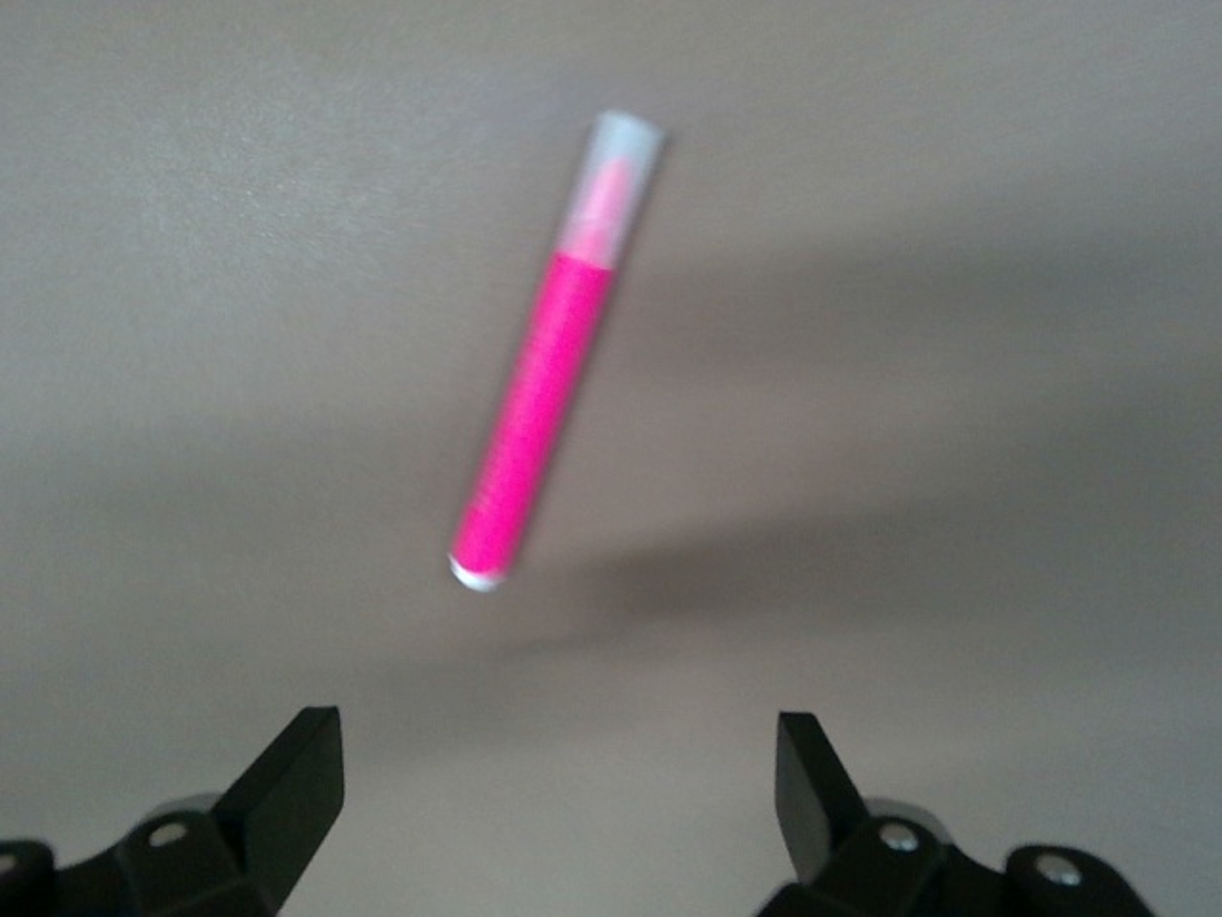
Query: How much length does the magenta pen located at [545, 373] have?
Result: 13.9 cm
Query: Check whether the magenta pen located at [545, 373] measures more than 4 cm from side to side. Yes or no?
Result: no
